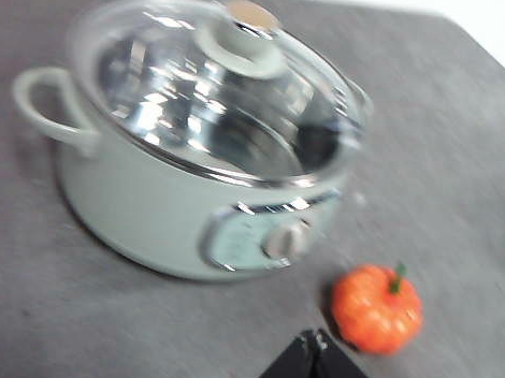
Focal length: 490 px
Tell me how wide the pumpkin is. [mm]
Approximately 86 mm.
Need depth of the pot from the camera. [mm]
Looks like 519 mm.
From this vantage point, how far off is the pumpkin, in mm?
The camera is 431 mm from the pumpkin.
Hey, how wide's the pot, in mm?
Looks like 244 mm.
